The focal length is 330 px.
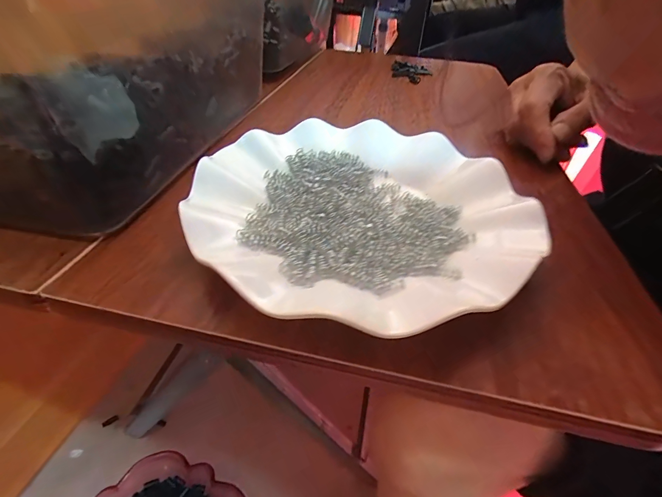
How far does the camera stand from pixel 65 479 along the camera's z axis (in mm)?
536

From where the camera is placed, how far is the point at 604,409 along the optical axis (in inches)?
4.84

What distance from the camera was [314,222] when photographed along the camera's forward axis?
18.0 cm

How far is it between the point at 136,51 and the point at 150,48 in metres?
0.020

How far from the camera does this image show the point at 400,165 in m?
0.237

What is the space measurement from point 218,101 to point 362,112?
0.148m

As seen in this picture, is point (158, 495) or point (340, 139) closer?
point (340, 139)

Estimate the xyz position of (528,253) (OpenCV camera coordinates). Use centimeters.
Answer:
(9.2, 0.2, 15.3)

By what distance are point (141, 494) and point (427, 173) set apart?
0.565 metres

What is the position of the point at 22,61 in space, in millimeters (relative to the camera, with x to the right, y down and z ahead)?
(-367, -222, 391)

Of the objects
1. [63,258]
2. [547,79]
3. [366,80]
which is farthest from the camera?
[366,80]

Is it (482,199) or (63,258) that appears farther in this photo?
(482,199)

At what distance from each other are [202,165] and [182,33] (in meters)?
0.393

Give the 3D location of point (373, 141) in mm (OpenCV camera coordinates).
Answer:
(32, -81, 248)

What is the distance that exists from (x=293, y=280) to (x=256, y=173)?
10.1cm

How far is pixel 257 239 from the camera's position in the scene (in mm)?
167

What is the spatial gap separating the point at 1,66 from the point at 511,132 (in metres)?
0.572

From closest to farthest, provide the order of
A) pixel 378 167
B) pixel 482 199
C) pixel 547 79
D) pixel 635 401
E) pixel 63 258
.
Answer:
pixel 635 401
pixel 63 258
pixel 482 199
pixel 378 167
pixel 547 79

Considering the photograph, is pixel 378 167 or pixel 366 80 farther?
pixel 366 80

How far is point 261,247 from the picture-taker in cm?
16.4

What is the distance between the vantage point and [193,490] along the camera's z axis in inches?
18.28

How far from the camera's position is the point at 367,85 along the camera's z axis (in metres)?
0.429

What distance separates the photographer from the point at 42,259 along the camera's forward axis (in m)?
0.171
